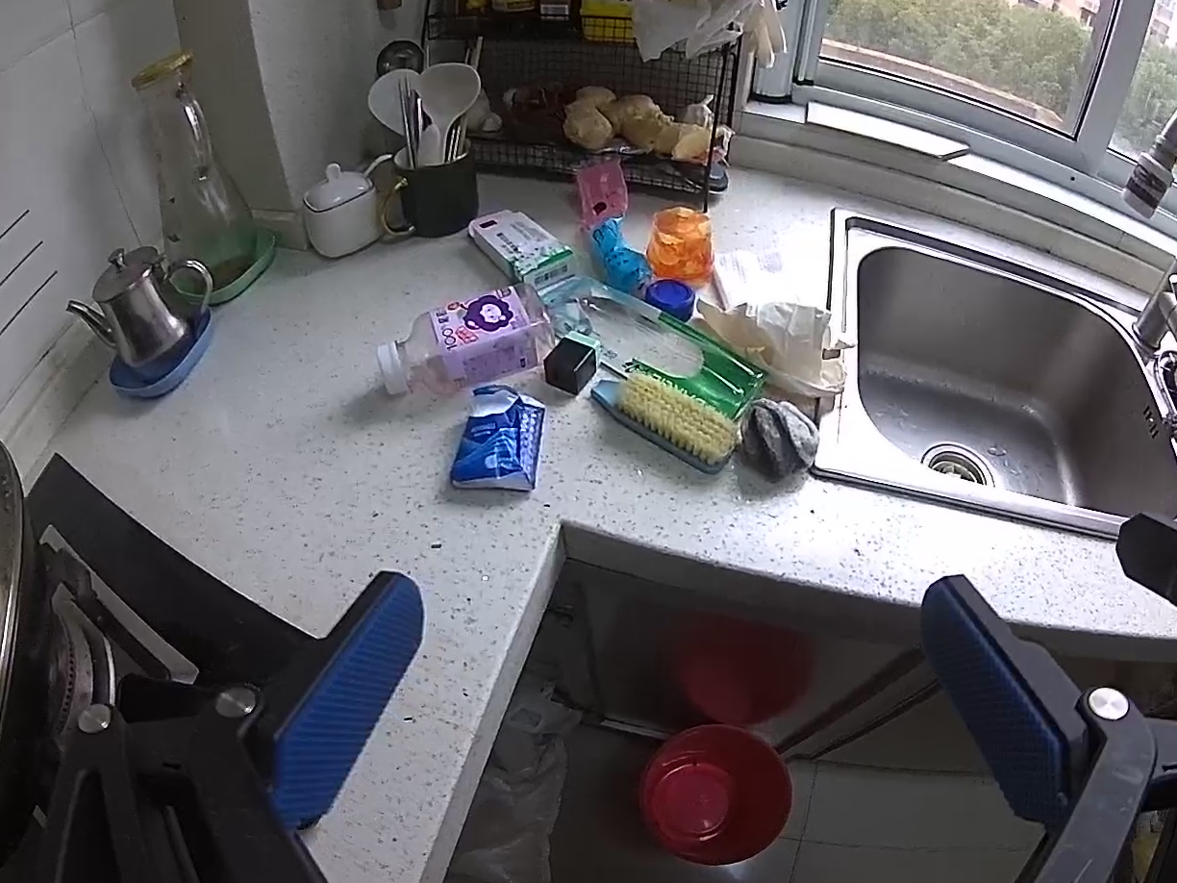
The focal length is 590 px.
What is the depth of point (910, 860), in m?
0.780
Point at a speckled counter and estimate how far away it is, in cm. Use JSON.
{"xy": [294, 469], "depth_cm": 37.6}
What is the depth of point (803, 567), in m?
0.360
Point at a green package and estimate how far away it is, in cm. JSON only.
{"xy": [681, 354], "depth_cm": 48.6}
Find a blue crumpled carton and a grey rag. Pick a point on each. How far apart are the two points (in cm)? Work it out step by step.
Blue crumpled carton: at (497, 439), depth ≈ 38.2 cm
Grey rag: at (780, 432), depth ≈ 39.3 cm
Gap in the image plane ≈ 19.1 cm
Depth gap = 39.3 − 38.2 = 1.1 cm
Total distance = √(gap in the image plane² + depth gap²) = √(19.1² + 1.1²) = 19.1 cm
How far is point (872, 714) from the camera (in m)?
0.604
